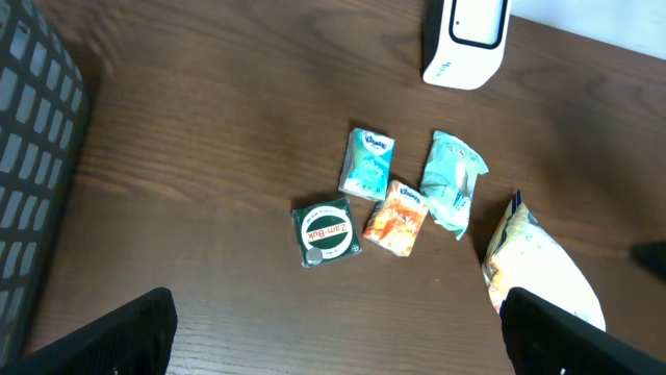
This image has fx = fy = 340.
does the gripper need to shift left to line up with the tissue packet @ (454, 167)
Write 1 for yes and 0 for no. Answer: 0
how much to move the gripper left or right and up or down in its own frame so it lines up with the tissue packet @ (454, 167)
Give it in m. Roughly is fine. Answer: right: 0.14 m, down: 0.08 m
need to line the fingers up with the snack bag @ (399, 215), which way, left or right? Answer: right
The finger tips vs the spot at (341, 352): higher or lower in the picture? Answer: higher
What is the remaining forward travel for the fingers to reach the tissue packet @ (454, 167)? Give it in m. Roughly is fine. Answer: 0.30 m
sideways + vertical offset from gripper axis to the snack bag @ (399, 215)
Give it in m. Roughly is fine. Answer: right: 0.07 m, down: 0.12 m
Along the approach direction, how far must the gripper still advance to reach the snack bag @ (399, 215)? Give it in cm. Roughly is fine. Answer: 25 cm
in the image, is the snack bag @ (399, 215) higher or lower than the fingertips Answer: higher
